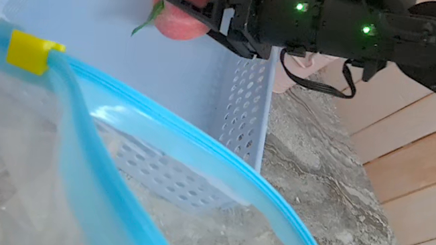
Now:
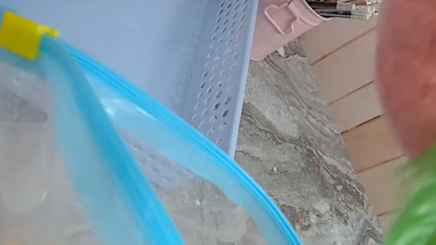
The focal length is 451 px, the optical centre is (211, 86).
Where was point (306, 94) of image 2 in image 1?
[327, 125]
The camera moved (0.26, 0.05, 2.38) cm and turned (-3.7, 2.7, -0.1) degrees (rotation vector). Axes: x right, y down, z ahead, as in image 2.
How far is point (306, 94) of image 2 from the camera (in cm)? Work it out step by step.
Same point in image 1: (327, 125)
Lens distortion: small
Corrected for the turn = (327, 125) rotated by (3.7, -2.7, 0.1) degrees = (304, 96)
Shift in x = 304 - 306 = -2 px, too small to triangulate
Estimated depth ~ 66.2 cm
